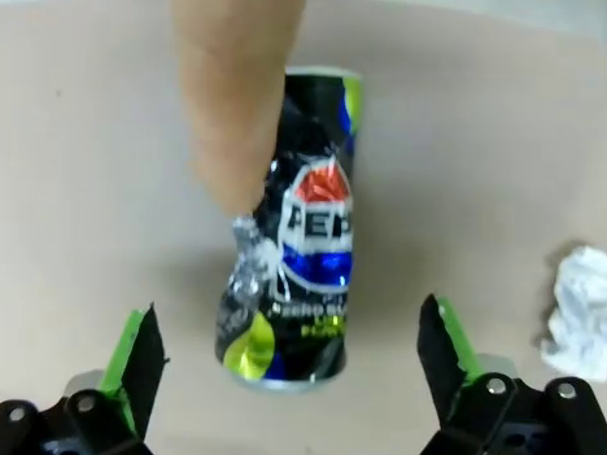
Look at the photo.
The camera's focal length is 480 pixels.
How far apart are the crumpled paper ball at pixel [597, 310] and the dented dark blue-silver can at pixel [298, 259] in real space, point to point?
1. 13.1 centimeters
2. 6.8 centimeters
1.
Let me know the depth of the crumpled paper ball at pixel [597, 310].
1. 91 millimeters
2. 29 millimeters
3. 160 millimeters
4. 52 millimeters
3.
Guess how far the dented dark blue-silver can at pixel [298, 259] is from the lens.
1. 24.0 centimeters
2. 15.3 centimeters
2.
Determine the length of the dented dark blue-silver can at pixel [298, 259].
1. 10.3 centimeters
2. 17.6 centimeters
1.
